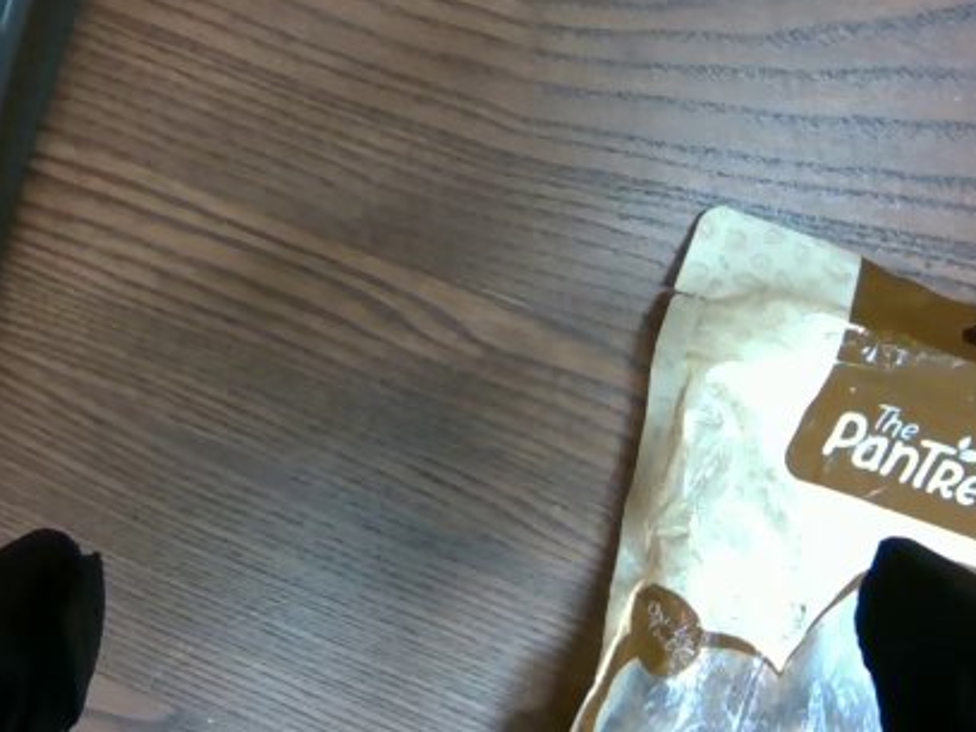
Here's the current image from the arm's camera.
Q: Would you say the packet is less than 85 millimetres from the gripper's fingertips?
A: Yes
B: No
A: B
